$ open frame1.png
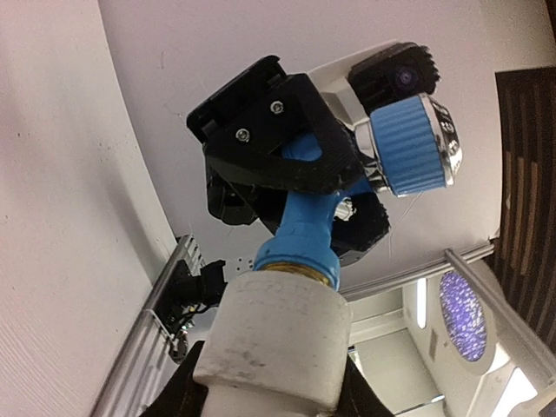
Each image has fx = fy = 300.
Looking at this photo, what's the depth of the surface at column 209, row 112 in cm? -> About 15.5 cm
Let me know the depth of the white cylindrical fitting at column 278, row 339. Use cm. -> About 6.6 cm
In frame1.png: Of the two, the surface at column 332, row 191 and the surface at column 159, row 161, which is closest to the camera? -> The surface at column 332, row 191
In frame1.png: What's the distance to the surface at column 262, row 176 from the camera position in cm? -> About 11.8 cm
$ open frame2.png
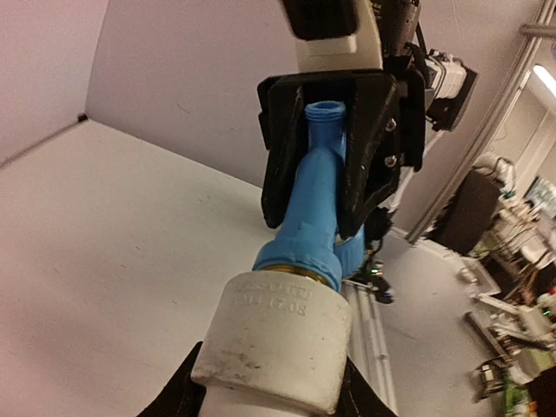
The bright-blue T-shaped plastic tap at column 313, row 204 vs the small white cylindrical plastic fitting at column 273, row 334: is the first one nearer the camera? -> No
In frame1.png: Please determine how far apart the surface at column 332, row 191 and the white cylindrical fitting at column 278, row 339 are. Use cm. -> About 5.1 cm
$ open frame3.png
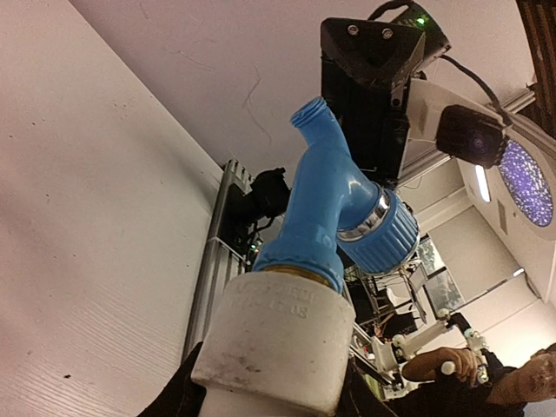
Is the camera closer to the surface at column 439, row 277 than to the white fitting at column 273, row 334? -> No
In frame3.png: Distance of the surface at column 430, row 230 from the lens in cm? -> About 479.7 cm
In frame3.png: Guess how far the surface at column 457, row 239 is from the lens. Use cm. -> About 445.5 cm
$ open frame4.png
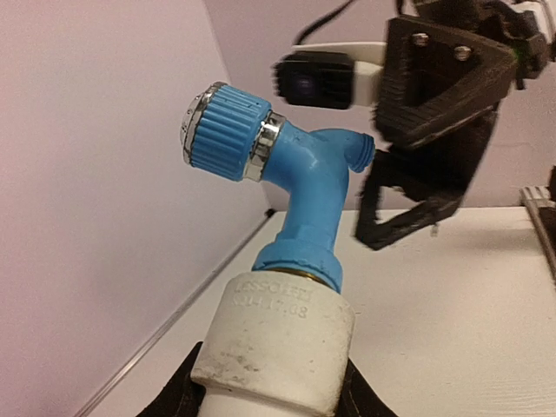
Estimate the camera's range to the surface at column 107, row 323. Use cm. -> About 49.0 cm
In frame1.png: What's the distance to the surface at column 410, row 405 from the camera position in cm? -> About 357.0 cm
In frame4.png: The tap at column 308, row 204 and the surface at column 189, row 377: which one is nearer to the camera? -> The surface at column 189, row 377
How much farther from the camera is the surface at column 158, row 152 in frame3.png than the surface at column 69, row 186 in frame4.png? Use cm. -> 10.1 cm
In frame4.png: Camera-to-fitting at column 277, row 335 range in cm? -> About 6.3 cm
